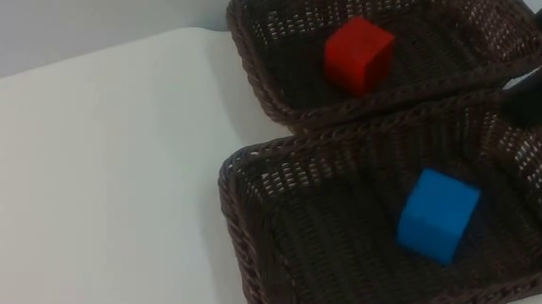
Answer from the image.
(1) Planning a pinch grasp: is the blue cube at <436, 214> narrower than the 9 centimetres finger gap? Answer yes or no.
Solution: yes
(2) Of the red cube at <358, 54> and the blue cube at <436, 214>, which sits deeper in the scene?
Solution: the red cube
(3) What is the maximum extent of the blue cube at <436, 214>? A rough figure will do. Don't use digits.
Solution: seven centimetres
